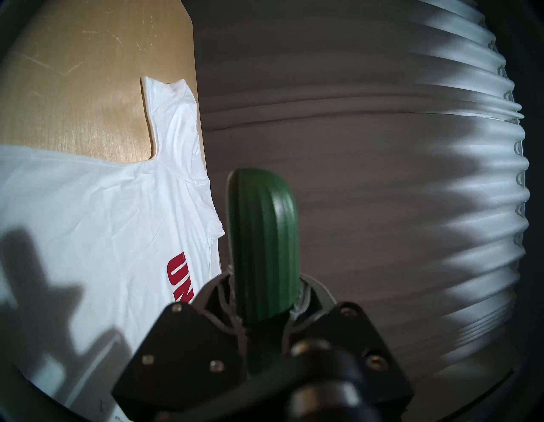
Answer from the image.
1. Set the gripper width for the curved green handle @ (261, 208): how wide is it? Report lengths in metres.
0.028 metres.
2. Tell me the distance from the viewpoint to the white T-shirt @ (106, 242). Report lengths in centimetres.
16.8 centimetres.
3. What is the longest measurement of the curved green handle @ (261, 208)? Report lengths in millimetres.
62 millimetres.
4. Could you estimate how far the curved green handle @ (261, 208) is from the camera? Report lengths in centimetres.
7.7 centimetres.
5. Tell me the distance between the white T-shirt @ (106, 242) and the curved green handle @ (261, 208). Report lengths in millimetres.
172 millimetres.
